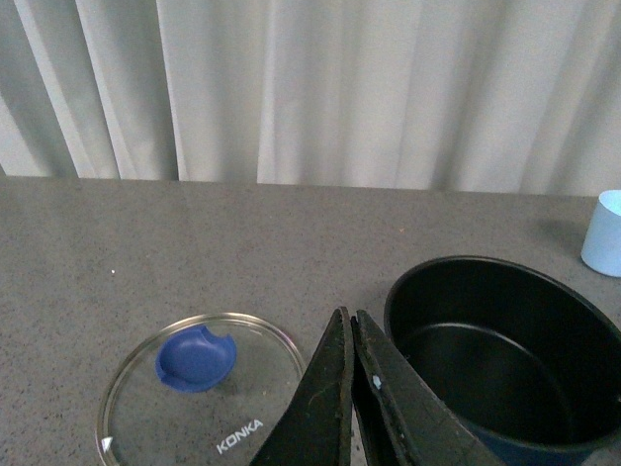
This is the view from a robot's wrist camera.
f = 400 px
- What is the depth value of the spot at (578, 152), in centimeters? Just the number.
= 61.1
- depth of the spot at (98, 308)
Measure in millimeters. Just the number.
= 410
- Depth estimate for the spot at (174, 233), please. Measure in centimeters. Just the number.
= 52.8
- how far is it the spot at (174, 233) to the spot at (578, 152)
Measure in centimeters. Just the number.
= 62.0
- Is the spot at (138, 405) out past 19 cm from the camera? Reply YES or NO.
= YES
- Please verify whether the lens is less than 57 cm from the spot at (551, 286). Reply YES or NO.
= YES
